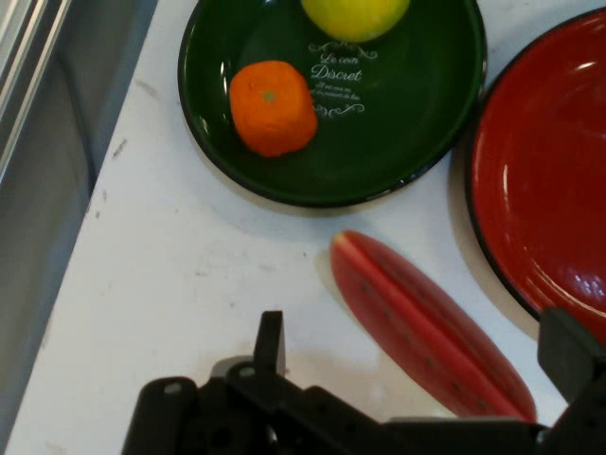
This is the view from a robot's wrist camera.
- Find the depth of the watermelon slice at pixel (427,332). Report lengths in mm. Number only.
= 326
- check: width of the small orange fruit at pixel (273,107) < 73 mm? Answer yes or no.
= yes
- How far off is the yellow-green apple at pixel (354,14) from whoever took this picture? Report lengths in mm. Number only.
= 393
